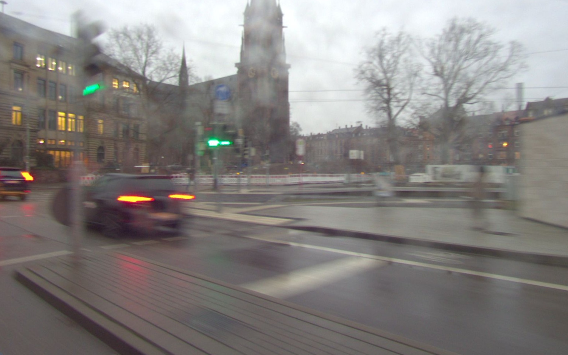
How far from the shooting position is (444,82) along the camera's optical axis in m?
49.6

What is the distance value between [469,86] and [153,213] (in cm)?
5228

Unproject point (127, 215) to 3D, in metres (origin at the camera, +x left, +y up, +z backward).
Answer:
(3.24, -0.75, -7.86)

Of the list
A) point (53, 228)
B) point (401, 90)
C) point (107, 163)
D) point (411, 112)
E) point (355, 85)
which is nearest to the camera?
point (53, 228)

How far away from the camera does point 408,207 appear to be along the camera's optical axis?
45.4 feet

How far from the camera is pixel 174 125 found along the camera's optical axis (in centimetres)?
5784

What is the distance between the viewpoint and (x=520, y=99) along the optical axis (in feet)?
81.8

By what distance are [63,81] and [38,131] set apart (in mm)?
9027

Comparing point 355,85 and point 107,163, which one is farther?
point 107,163

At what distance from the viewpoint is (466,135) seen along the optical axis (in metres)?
48.9

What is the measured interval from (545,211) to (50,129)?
6366cm

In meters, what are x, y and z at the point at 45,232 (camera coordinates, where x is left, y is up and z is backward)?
(5.81, -1.28, -9.25)

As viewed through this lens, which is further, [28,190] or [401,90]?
[401,90]

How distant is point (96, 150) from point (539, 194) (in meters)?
66.8

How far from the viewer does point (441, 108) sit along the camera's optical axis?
159 feet

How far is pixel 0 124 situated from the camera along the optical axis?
49.2 meters

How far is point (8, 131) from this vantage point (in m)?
50.1

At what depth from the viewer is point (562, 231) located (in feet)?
30.5

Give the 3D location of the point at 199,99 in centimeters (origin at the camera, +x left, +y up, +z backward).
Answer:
(1163, 1050, -5170)

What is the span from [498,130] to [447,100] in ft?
25.3

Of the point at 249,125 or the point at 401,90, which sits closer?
the point at 401,90

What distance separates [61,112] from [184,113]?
23629 millimetres

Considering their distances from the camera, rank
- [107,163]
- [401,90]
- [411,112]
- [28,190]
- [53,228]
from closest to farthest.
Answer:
[53,228] < [28,190] < [411,112] < [401,90] < [107,163]
